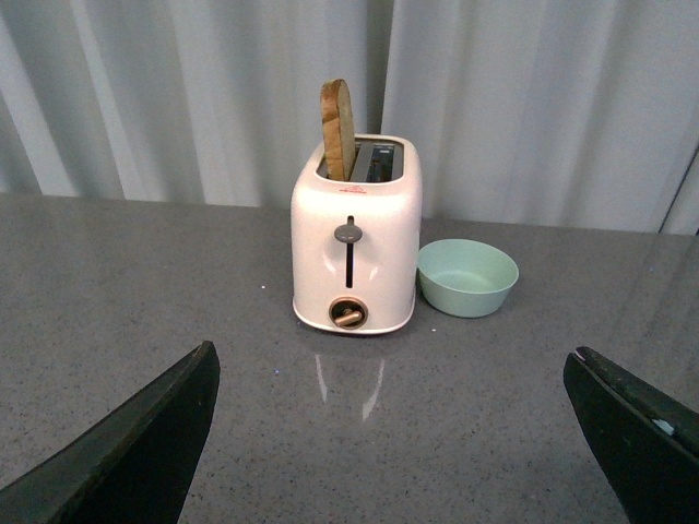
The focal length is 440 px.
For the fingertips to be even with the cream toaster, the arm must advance 10.4 inches.
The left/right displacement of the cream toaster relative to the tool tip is 0.1 inches left.
